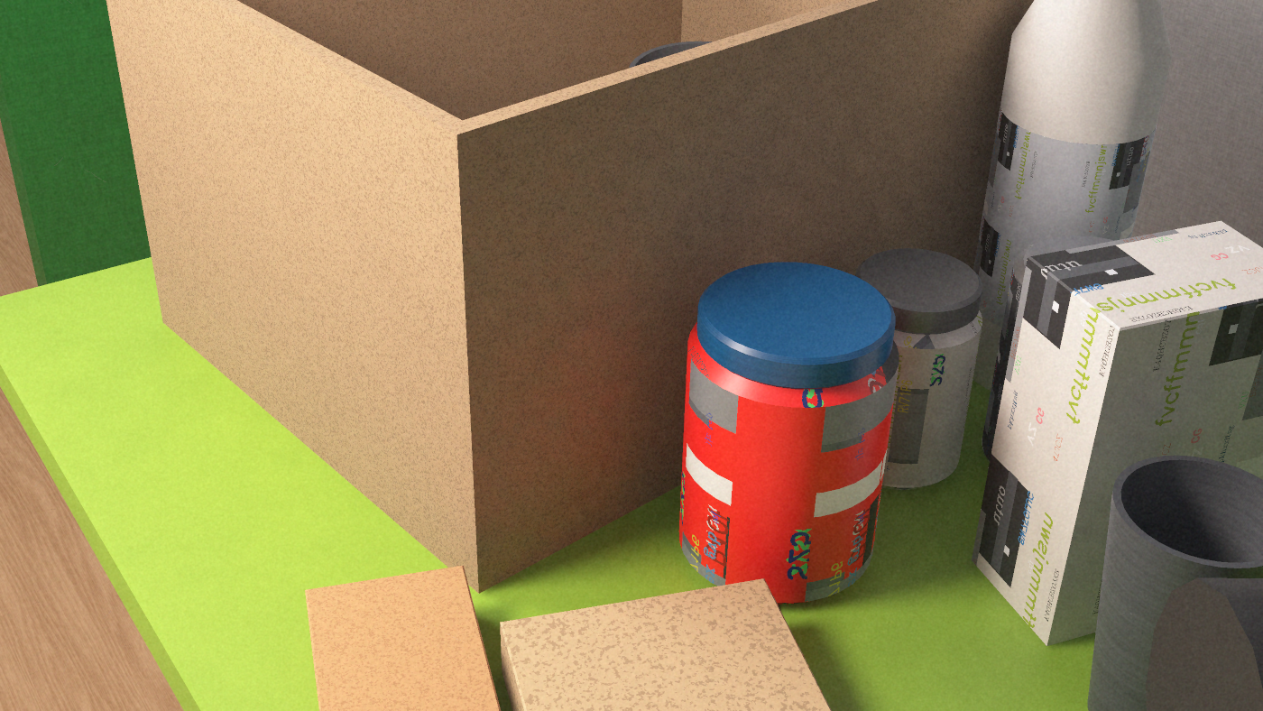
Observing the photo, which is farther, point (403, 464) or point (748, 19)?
point (748, 19)

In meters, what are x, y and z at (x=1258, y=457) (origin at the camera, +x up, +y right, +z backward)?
(-0.042, 0.262, -0.621)

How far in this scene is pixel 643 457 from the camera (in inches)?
27.46

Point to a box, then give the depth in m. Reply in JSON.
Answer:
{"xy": [1114, 402], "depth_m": 0.570}

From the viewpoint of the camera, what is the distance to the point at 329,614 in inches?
23.88

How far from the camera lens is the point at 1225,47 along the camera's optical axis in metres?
1.019

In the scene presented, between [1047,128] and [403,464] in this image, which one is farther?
[1047,128]

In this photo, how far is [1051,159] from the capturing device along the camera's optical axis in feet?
2.369

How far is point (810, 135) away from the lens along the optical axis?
26.77 inches

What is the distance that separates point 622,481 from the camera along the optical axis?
69.4 centimetres

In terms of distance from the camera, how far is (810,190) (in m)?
0.698

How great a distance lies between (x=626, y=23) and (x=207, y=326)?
0.353 meters

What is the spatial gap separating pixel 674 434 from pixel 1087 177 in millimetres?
237

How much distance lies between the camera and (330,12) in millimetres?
823

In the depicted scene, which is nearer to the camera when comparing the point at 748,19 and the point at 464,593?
the point at 464,593

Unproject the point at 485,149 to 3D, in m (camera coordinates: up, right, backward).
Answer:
(0.076, -0.054, -0.552)

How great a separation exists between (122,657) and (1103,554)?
161.5cm

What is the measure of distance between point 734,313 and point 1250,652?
275mm
